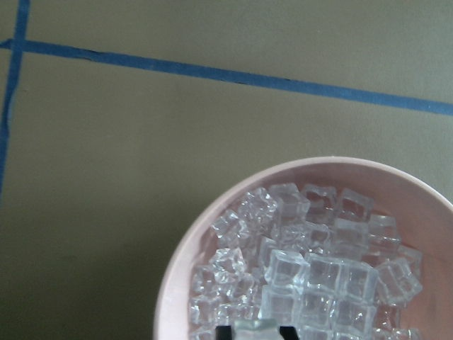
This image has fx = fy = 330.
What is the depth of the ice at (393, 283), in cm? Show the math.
True size ≈ 2.7 cm
Edges: (378, 293), (412, 273)
Apparent size = √((412 - 378)² + (293 - 273)²) = 39 px
Depth = focal length × true size / apparent size = 330 × 2.7 / 39 = 22.8 cm
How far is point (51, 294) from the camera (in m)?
0.28
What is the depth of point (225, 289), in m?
0.23
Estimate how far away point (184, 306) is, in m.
0.23
